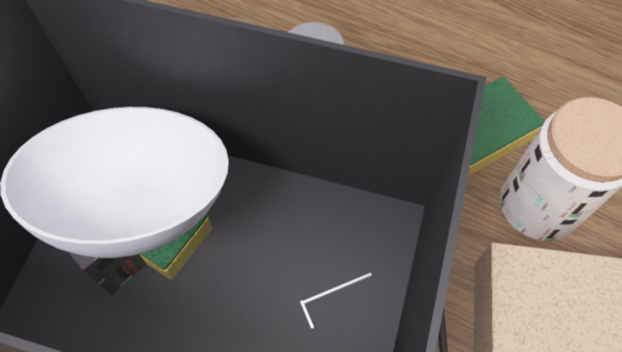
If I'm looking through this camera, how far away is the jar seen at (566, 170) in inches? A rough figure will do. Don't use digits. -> nineteen inches
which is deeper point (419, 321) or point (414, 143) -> point (414, 143)
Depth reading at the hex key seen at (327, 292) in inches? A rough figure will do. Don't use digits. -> twenty-two inches
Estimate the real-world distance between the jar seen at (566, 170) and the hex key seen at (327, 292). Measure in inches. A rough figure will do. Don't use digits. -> nine inches
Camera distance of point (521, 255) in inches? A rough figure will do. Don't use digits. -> twenty inches
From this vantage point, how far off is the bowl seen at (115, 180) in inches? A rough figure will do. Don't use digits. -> twenty inches
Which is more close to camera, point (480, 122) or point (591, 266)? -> point (591, 266)
